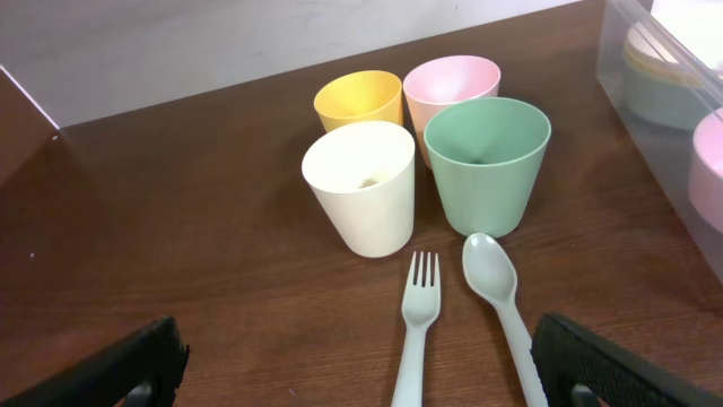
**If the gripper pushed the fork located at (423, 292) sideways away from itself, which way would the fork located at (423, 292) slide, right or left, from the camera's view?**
right

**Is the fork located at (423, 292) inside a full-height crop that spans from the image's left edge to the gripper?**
no

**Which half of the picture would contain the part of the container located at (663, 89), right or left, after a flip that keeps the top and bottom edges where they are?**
left

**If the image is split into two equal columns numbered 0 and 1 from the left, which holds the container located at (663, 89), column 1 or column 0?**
column 1

